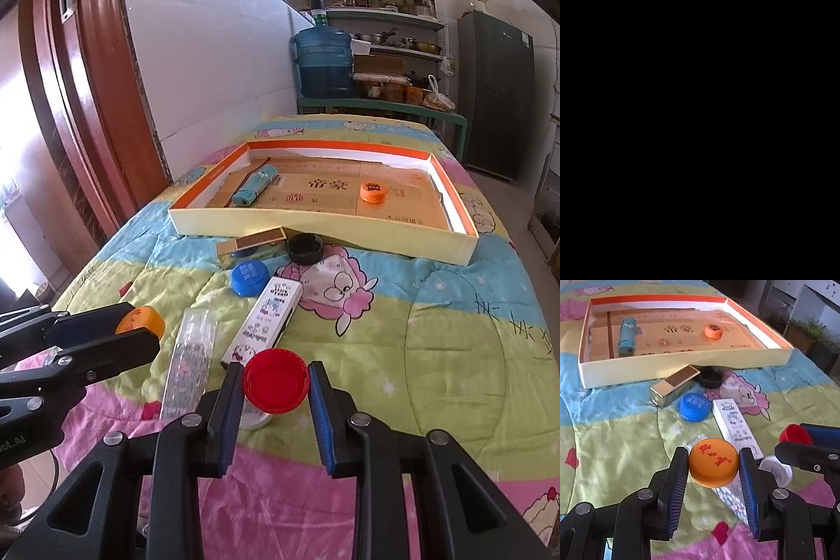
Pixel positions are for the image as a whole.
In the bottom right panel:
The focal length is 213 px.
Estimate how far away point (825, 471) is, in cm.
11.8
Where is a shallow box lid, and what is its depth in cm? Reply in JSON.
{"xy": [696, 359], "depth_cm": 24.1}
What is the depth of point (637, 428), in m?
0.181
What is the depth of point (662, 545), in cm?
11.4
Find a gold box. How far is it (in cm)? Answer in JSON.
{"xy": [674, 385], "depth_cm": 21.1}
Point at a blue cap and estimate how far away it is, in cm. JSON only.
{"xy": [695, 406], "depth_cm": 20.2}
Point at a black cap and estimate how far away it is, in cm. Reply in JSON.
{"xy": [712, 376], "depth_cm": 25.1}
